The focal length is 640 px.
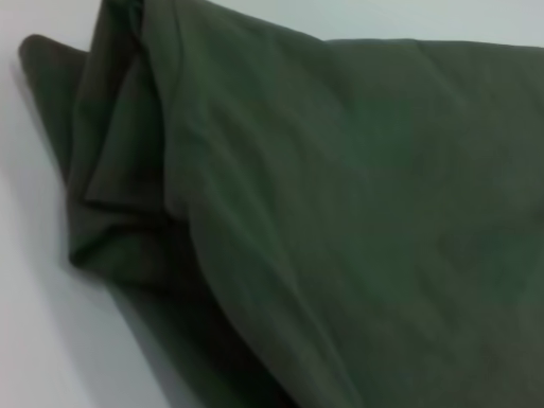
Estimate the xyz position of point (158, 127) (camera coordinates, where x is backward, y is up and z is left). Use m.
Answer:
(-0.267, 0.031, 0.047)

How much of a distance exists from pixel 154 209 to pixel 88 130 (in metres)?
0.047

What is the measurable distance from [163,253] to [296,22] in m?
0.223

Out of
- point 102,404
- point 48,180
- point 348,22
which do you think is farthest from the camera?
point 348,22

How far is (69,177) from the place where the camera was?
26.2 cm

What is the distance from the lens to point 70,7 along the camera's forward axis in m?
0.339

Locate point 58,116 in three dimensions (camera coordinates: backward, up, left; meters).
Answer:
(-0.281, 0.038, 0.092)

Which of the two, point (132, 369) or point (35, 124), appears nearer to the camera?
point (132, 369)

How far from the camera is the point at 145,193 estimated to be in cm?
26.1

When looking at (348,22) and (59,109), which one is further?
(348,22)

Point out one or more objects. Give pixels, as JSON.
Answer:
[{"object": "shirt", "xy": [361, 230]}]

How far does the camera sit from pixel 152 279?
0.810ft

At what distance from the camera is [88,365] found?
8.61 inches

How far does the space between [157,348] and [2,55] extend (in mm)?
159

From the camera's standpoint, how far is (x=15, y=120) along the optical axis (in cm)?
27.7

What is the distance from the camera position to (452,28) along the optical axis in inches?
19.98

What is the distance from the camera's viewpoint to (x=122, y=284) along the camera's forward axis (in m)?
0.245

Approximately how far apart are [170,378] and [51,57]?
160mm
